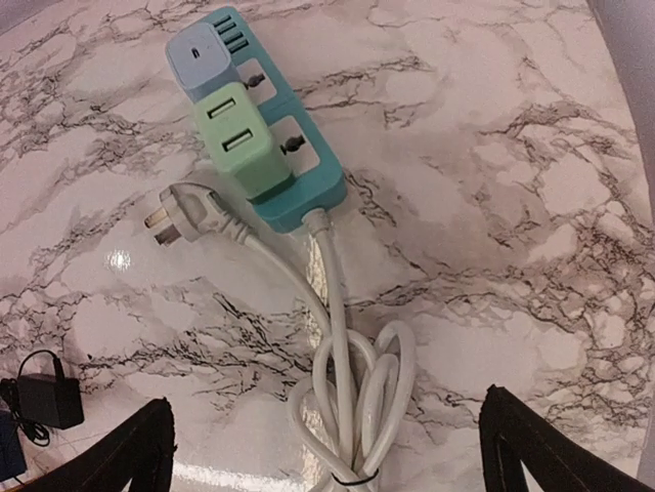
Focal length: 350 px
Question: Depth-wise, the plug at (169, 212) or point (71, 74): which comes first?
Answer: the plug at (169, 212)

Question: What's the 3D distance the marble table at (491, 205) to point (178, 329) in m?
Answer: 0.201 meters

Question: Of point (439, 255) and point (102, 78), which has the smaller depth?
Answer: point (439, 255)

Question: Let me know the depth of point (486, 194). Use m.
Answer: 0.191 meters

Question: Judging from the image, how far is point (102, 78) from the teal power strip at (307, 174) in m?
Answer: 0.223 meters

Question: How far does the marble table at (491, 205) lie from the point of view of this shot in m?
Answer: 0.190 meters

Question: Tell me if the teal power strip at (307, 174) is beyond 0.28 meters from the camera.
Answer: no

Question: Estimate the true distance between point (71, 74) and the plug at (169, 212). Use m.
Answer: 0.223 meters

